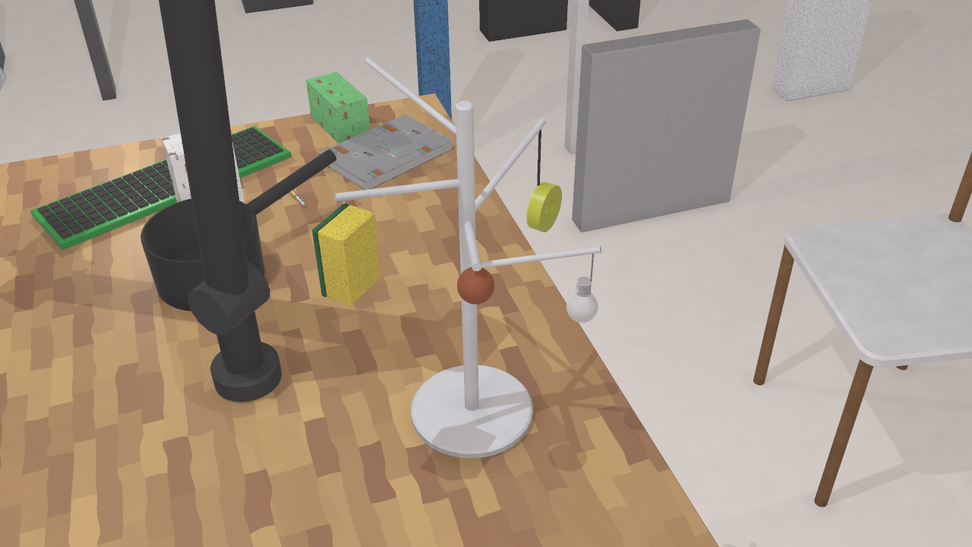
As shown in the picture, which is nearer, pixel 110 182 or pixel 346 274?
pixel 346 274

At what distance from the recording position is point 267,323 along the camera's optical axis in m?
1.40

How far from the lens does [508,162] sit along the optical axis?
3.646ft

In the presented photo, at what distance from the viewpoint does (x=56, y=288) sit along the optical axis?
57.68 inches

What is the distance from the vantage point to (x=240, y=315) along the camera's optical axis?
1.19 m

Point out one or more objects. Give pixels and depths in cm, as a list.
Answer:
- book [387,151]: 174.0 cm
- sponge [346,254]: 94.1 cm

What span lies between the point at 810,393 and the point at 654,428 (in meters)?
0.42

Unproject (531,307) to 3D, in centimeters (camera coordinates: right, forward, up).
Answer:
(6.9, 142.0, -5.1)

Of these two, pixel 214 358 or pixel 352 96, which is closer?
pixel 214 358

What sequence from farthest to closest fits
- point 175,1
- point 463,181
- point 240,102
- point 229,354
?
1. point 240,102
2. point 229,354
3. point 463,181
4. point 175,1

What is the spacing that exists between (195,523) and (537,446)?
423 millimetres

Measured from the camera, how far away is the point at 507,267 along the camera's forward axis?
4.909ft

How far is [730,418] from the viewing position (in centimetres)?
229.6

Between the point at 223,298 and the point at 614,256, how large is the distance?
70.30 inches

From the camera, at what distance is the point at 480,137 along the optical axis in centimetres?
336.1

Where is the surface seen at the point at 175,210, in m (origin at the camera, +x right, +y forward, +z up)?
(-0.484, 1.479, 0.098)

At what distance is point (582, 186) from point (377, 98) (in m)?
1.12

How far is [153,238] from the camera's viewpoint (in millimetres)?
1455
